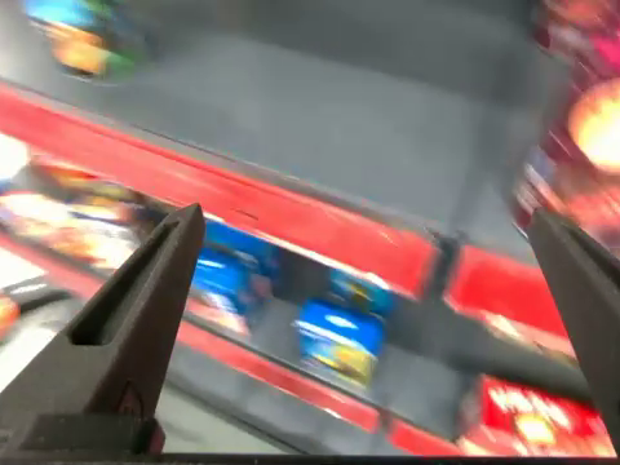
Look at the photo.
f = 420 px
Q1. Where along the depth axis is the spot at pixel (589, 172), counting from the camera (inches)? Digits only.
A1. 7.9

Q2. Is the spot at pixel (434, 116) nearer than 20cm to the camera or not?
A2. no

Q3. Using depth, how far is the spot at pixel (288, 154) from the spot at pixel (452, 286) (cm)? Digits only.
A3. 14.6

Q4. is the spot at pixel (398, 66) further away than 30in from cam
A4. no

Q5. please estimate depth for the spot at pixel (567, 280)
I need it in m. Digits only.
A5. 0.099

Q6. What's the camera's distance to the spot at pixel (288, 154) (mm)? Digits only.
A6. 305

